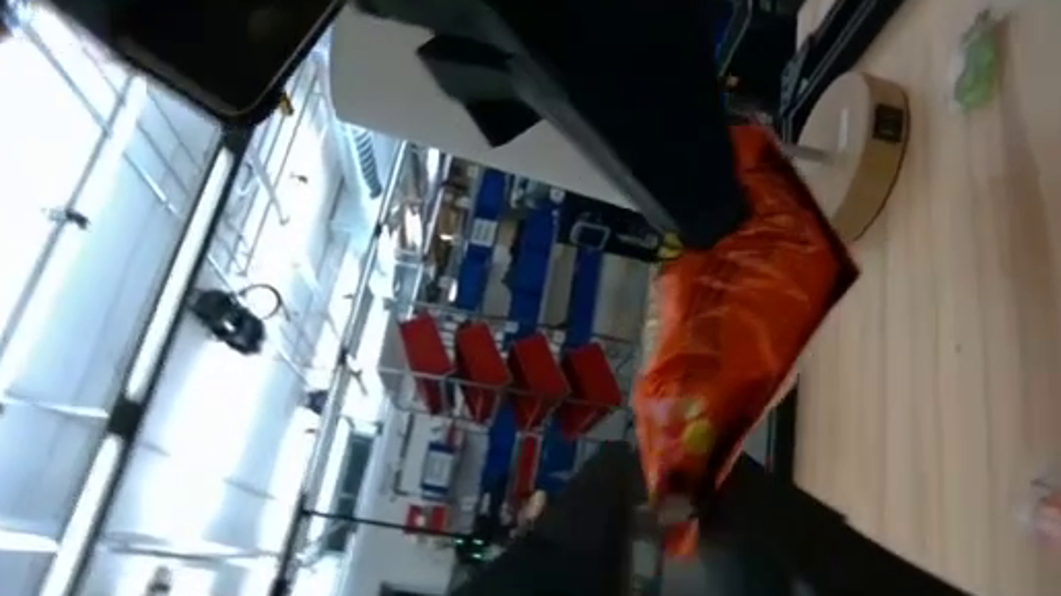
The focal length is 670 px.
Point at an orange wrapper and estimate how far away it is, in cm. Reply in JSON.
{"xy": [753, 289], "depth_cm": 10.6}
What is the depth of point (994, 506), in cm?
33.7
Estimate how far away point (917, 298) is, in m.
0.440
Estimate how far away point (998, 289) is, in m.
0.368
